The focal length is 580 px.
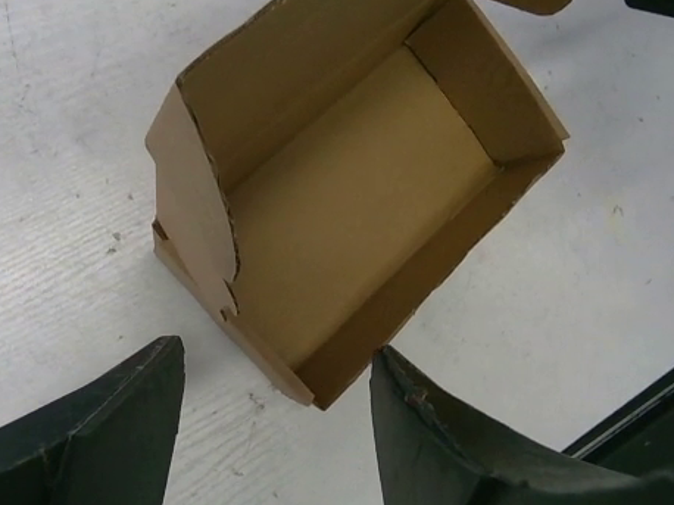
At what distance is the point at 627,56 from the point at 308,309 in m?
0.262

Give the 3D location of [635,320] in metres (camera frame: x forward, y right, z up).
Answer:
(0.362, 0.181, -0.042)

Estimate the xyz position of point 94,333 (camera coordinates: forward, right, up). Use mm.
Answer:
(253, -110, -37)

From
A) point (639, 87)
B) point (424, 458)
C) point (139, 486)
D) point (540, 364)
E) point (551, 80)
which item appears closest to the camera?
point (424, 458)

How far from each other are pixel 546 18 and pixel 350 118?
5.74 inches

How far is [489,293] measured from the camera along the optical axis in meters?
0.328

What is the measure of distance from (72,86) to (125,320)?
0.110 meters

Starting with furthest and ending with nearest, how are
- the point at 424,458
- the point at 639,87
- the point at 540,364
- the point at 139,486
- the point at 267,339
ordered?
the point at 639,87 > the point at 540,364 > the point at 267,339 > the point at 139,486 > the point at 424,458

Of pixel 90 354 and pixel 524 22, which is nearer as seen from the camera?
pixel 90 354

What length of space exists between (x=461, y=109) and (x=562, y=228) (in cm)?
9.4

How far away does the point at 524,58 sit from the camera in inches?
13.85

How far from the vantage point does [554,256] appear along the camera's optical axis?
1.133 ft

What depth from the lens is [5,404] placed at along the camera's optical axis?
0.237m

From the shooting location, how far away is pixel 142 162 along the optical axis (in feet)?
0.881

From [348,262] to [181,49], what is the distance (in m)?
0.133

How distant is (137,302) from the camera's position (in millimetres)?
261

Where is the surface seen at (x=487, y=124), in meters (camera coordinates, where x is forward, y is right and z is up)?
(0.319, 0.080, 0.068)

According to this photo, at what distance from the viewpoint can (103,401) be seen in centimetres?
9.5

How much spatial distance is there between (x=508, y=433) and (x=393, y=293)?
0.661 feet

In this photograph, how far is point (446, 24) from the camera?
0.967ft

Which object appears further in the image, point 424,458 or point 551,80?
point 551,80

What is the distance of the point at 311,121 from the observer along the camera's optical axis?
290 mm

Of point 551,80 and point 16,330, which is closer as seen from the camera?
point 16,330
